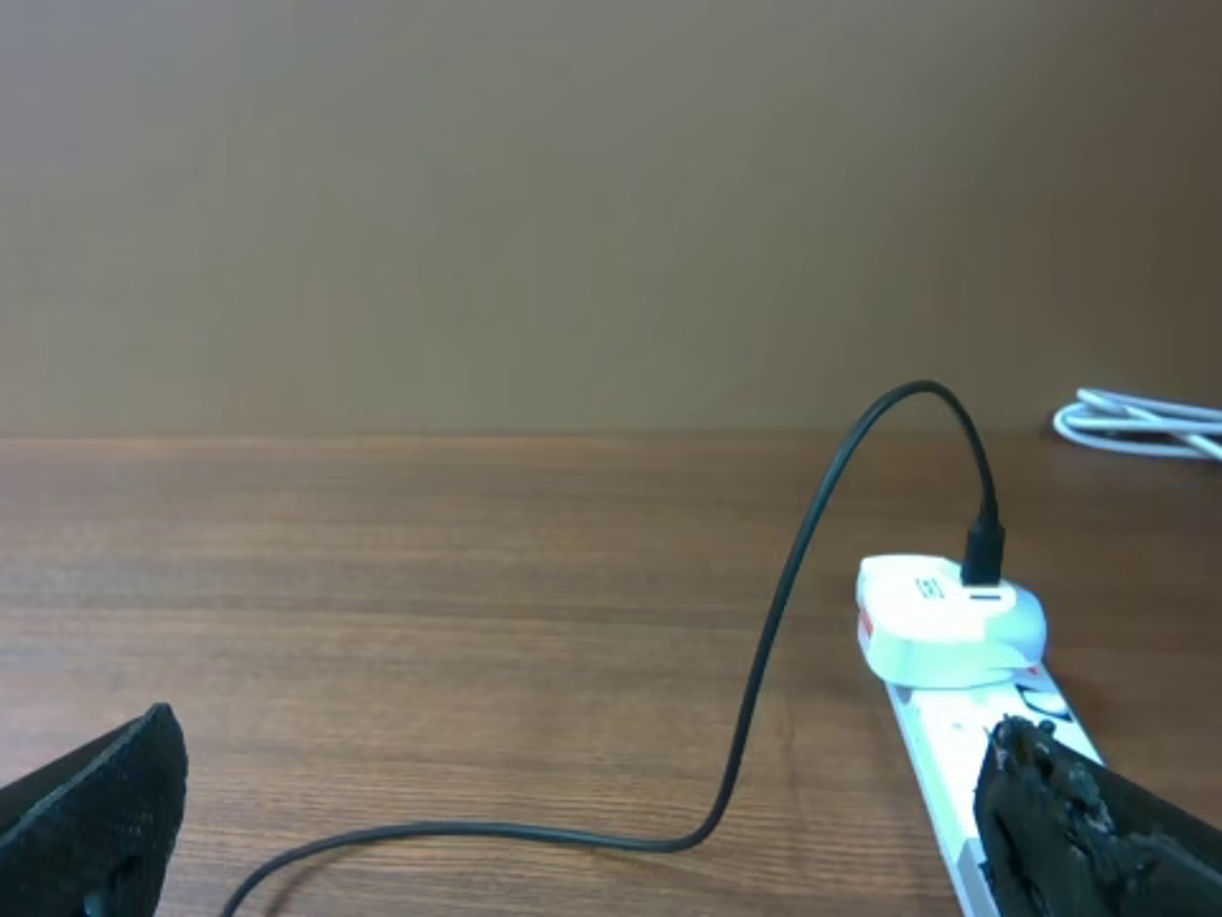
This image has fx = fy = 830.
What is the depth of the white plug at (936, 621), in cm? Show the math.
Physical size ≈ 7.0 cm
Endpoints: (859, 621), (1045, 621)
Apparent size = 1045 - 859 = 186 px
Distance = focal length × physical size / apparent size = 830 × 7.0 / 186 = 31.2 cm
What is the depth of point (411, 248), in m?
0.584
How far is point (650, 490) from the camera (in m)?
0.549
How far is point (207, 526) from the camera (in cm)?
52.6
